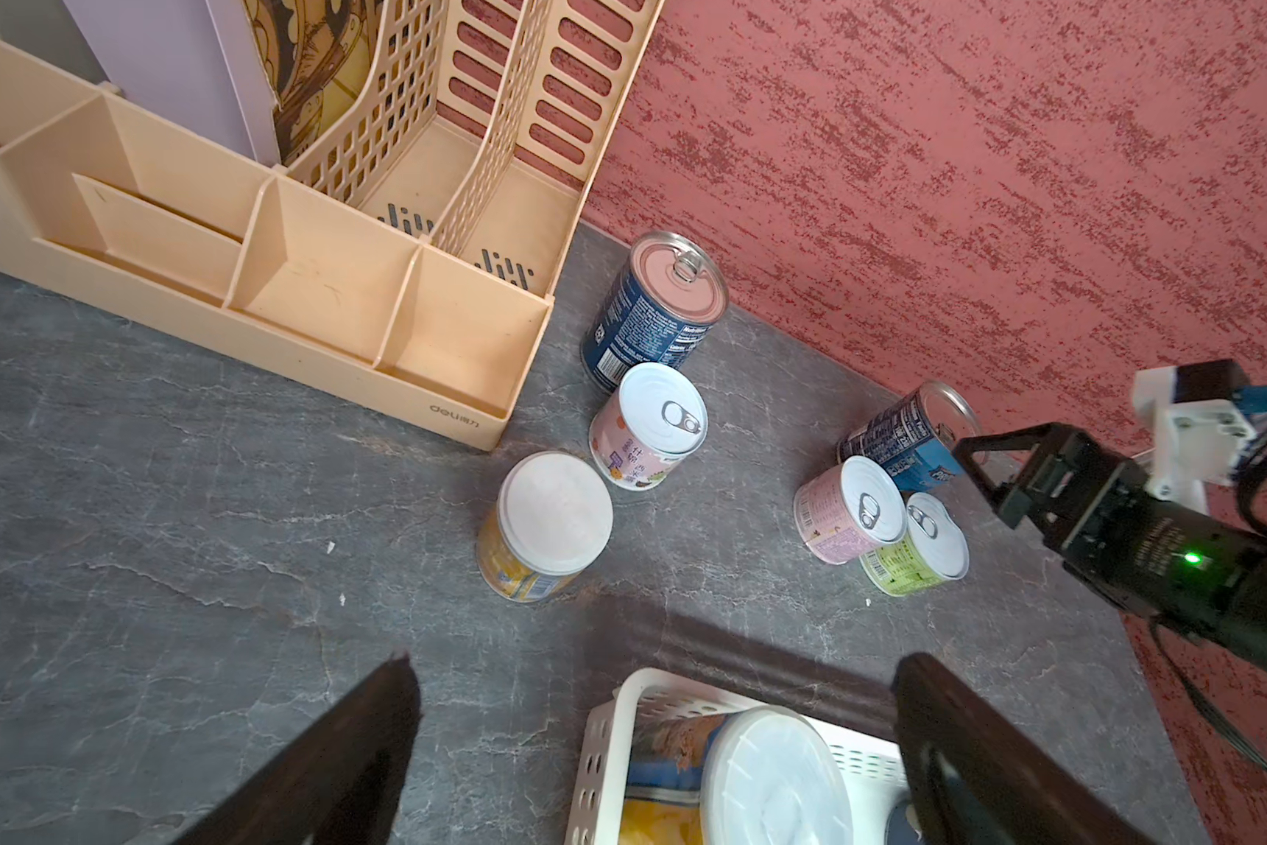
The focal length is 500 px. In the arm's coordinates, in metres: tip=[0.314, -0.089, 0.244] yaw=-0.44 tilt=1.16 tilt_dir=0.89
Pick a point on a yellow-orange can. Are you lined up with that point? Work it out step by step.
Yellow-orange can: pixel (547, 523)
Spot straight below the gripper: (447, 750)
Error right in the picture ≈ 0.019 m
Error up in the picture ≈ 0.094 m
Picture right, in the arm's axes = (cos(yaw), sin(yaw)) = (cos(-0.44), sin(-0.44)) = (0.905, -0.426)
Picture up, in the arm's axes = (-sin(yaw), cos(yaw)) = (0.426, 0.905)
Move = error right * picture right + error up * picture up = 0.019 * (0.905, -0.426) + 0.094 * (0.426, 0.905) = (0.057, 0.077) m
New position = tip + move = (0.314, -0.089) + (0.057, 0.077) = (0.371, -0.012) m
Length of the move = sqrt(0.057^2 + 0.077^2) = 0.096 m
Lined up (within 0.02 m)? 0.096 >= 0.02, so no
